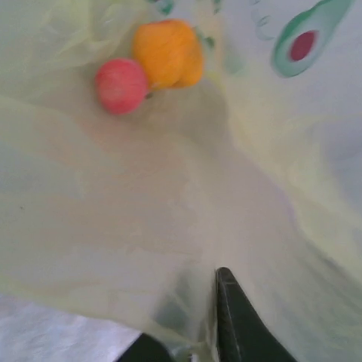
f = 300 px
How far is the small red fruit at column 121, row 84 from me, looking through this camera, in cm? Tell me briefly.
Around 23.2 cm.

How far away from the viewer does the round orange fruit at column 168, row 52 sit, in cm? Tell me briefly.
Roughly 25.1 cm.

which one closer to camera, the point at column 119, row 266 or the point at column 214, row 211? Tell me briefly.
Should be the point at column 119, row 266.

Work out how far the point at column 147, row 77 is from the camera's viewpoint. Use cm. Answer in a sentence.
The camera is 25.7 cm from the point at column 147, row 77.

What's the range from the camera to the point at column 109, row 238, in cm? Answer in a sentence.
It's 22.4 cm away.

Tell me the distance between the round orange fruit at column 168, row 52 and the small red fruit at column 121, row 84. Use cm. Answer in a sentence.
I'd say 5.3 cm.

